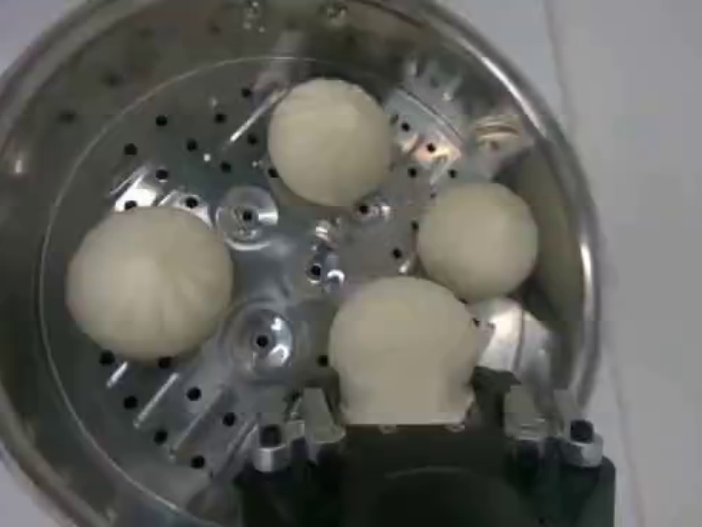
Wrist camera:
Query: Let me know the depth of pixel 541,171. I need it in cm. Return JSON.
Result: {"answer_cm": 26.9}
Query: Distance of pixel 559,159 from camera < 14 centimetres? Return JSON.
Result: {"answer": false}
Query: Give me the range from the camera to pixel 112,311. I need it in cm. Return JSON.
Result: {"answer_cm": 21.1}
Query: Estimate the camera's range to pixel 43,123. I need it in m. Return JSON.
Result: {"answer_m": 0.223}
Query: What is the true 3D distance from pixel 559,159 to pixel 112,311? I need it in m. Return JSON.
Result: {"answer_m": 0.239}
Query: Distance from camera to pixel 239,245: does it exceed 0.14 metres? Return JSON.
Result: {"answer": true}
